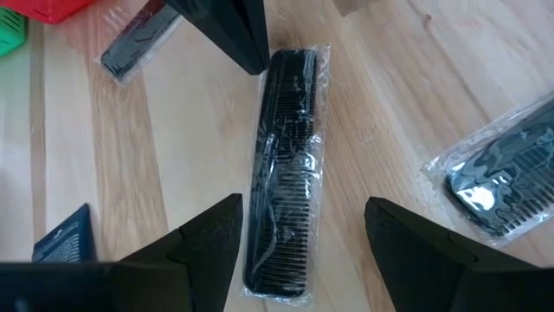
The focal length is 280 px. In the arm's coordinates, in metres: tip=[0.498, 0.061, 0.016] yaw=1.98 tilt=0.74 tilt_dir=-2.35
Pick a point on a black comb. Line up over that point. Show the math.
Black comb: at (275, 274)
Going straight down, the gripper lands at: (316, 211)
Offset right in the picture ≈ -0.020 m
Offset up in the picture ≈ -0.027 m
Picture right, in the arm's axes = (cos(yaw), sin(yaw)) = (cos(1.98), sin(1.98)) = (-0.398, 0.917)
Picture up, in the arm's axes = (-sin(yaw), cos(yaw)) = (-0.917, -0.398)
Move = offset right · picture right + offset up · picture up = -0.020 · (-0.398, 0.917) + (-0.027) · (-0.917, -0.398) = (0.033, -0.008) m
Goal = tip + move = (0.498, 0.061) + (0.033, -0.008) = (0.531, 0.053) m
Length of the move = √(0.033² + (-0.008)²) = 0.034 m
Lined up before the move (within 0.02 m)? 0.034 ≥ 0.02, so no
